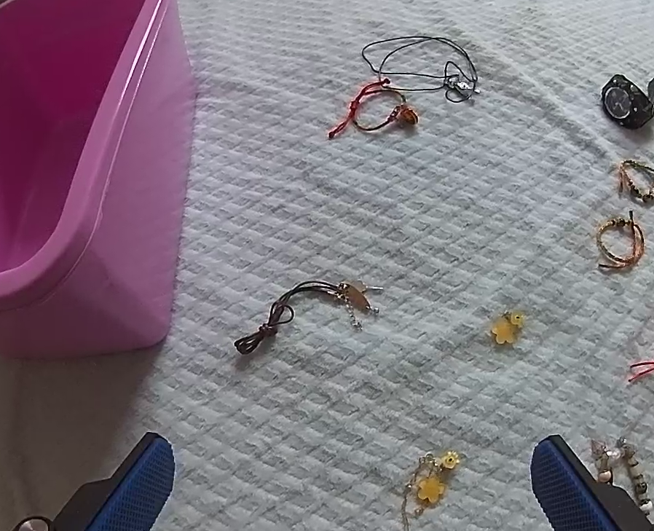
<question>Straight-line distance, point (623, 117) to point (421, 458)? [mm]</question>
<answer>434 mm</answer>
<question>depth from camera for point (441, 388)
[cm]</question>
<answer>31.3 cm</answer>
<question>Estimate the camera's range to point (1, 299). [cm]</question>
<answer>16.7 cm</answer>
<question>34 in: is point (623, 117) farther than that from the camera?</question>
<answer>No</answer>
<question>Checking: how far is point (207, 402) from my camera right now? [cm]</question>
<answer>32.0 cm</answer>
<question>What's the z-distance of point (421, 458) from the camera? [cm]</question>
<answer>29.1 cm</answer>
